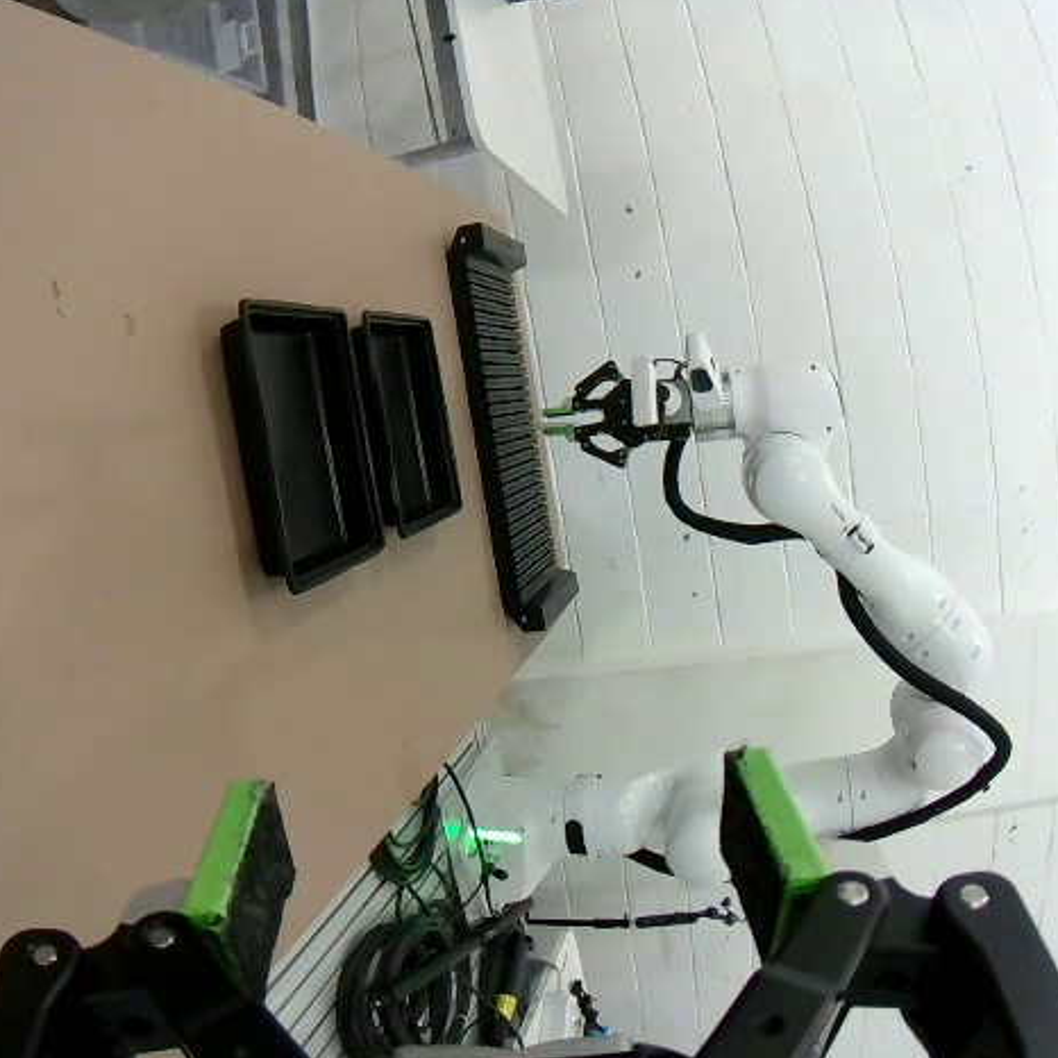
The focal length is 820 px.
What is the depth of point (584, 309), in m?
2.082
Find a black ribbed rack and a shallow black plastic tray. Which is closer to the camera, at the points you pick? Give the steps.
Black ribbed rack: at (536, 586), depth ~ 100.9 cm
Shallow black plastic tray: at (289, 353), depth ~ 57.3 cm
Comparison: 57.3 < 100.9
Answer: shallow black plastic tray
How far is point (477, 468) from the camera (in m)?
0.925
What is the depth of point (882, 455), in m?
1.947
